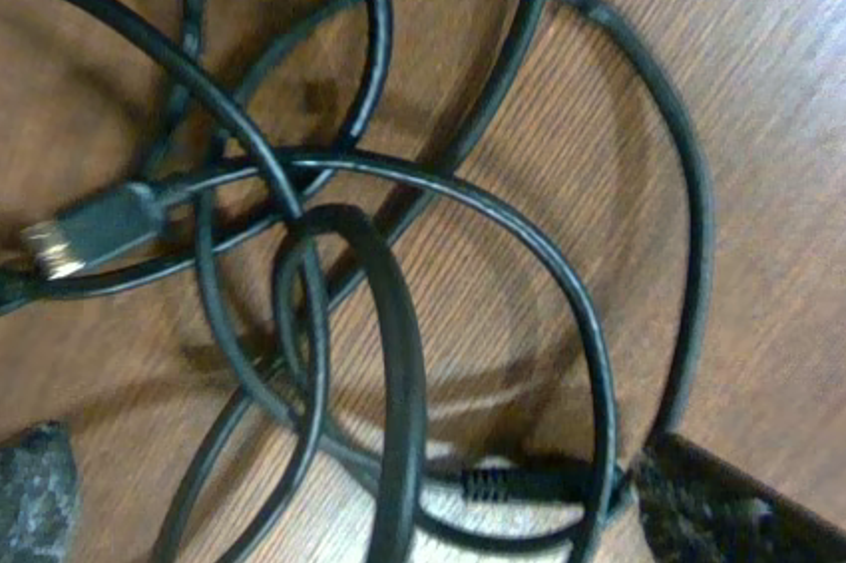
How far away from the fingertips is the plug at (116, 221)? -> About 82 mm
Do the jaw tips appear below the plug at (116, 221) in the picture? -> Yes
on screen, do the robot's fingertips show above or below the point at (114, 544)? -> Above
